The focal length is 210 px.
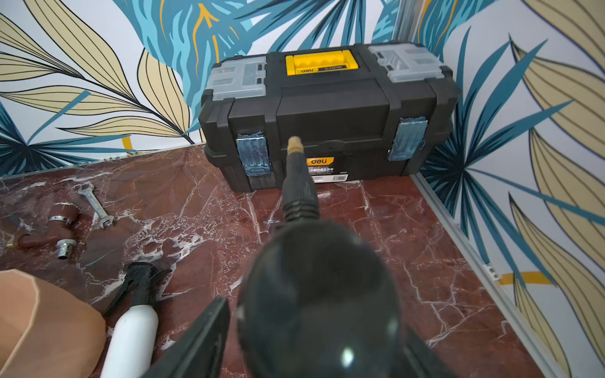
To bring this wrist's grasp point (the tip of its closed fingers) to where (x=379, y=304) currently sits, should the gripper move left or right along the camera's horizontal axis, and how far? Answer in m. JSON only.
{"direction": "right", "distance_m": 0.025}

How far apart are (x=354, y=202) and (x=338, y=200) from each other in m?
0.03

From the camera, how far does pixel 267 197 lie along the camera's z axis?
43.4cm

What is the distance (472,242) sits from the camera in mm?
400

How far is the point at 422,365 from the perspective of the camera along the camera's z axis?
5.9cm

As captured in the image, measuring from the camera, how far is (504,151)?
31.4cm

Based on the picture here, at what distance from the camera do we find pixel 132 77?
1.459 ft

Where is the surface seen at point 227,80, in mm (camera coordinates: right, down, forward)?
(-114, -160, 348)

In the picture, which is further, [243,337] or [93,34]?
[93,34]

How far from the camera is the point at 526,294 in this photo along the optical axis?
321mm

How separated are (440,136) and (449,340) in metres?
0.28

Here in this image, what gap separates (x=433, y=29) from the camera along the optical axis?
0.41 metres

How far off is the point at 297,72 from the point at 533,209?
38.8 centimetres

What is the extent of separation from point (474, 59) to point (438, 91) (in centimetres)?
9.5

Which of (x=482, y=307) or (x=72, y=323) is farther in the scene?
(x=482, y=307)

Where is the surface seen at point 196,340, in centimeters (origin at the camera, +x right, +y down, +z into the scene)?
(-3.3, 4.7, 6.9)

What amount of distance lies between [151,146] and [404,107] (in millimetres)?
596

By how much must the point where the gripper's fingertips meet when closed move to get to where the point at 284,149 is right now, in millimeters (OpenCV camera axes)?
(-22, -106, 253)

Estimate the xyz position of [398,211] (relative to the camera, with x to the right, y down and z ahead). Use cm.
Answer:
(19.0, 4.5, 39.8)

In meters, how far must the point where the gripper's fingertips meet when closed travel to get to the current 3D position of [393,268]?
0.29

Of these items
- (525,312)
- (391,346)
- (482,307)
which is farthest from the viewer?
(525,312)

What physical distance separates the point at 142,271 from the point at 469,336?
0.47m

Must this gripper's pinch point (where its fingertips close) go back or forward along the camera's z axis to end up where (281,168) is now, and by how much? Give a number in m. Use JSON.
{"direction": "forward", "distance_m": 0.291}

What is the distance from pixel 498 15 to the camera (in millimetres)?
293

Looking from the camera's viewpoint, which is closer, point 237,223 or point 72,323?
point 72,323

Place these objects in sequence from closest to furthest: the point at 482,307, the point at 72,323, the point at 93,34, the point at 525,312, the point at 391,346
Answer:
the point at 391,346
the point at 72,323
the point at 482,307
the point at 525,312
the point at 93,34

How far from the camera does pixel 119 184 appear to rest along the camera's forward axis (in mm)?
478
